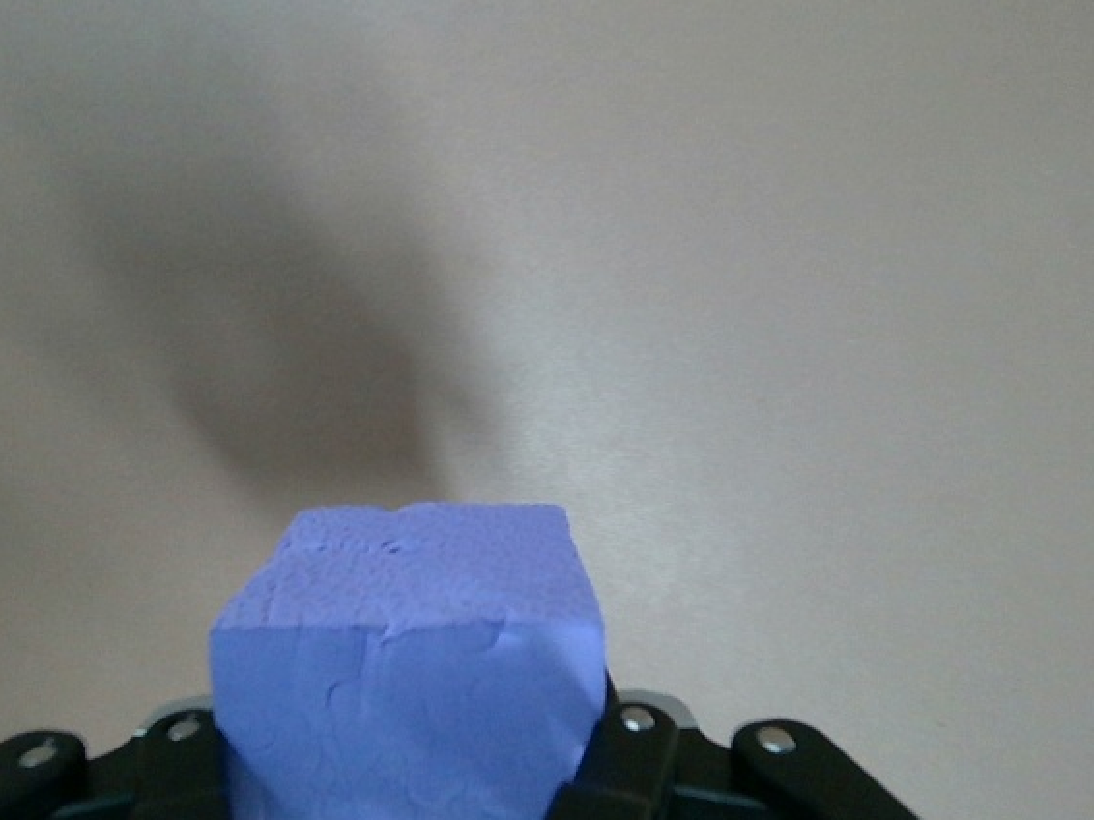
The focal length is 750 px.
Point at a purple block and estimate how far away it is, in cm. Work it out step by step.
Pixel: (408, 662)
Edges: (211, 669), (604, 669)
Size in the image = 604 - 211 = 393 px
Physical size ≈ 5.8 cm
Distance = focal length × physical size / size in the image = 750 × 5.8 / 393 = 11.1 cm
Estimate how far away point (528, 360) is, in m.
0.265
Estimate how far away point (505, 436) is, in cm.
26.7
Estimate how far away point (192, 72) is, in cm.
24.9
